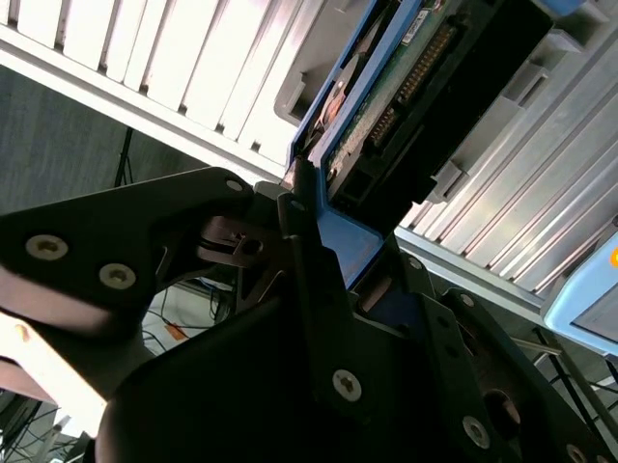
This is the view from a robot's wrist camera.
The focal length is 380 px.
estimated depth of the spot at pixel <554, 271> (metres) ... 0.474
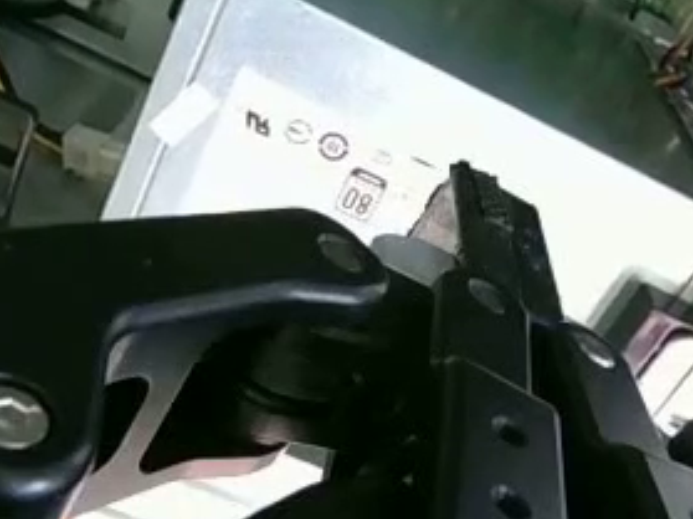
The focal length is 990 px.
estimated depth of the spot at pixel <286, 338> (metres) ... 0.112
